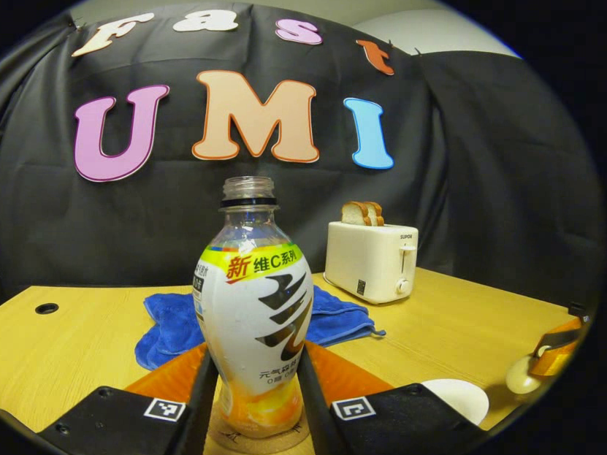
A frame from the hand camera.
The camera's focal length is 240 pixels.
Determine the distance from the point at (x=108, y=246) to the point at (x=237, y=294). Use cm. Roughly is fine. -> My estimate is 54 centimetres.
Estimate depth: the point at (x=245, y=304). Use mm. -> I'd say 83 millimetres.
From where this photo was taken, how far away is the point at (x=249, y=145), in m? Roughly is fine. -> It's about 0.54 metres away.
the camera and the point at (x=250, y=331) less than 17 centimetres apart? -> yep
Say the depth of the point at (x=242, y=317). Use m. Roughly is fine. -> 0.08 metres from the camera.
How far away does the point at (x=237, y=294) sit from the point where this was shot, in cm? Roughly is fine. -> 8 centimetres.
